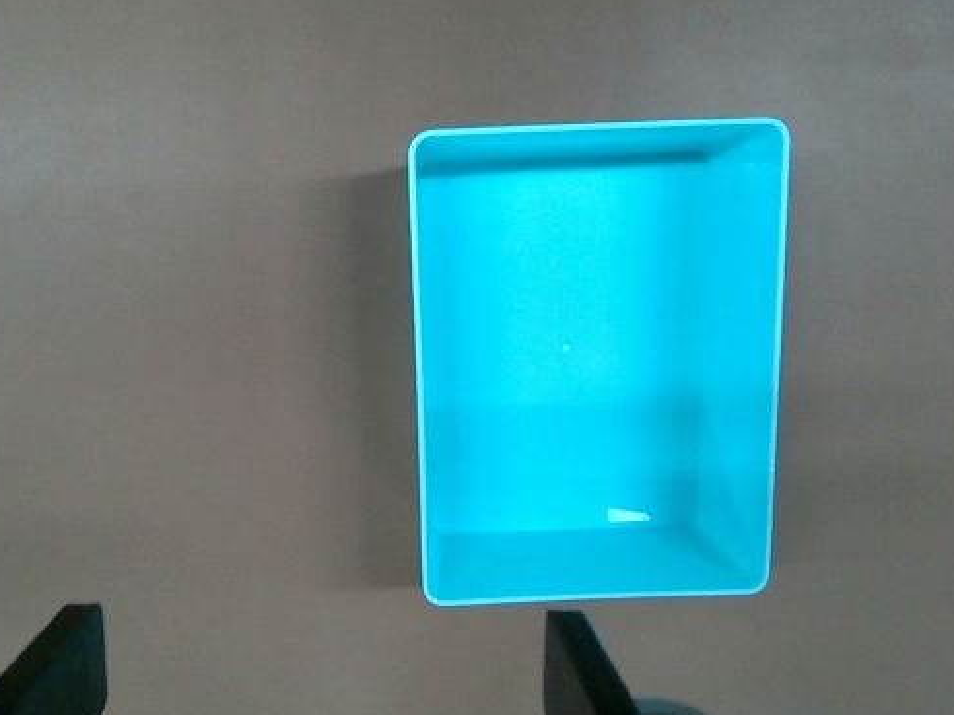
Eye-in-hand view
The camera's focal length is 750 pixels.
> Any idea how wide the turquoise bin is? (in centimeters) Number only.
25.2
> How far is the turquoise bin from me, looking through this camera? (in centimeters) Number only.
57.4
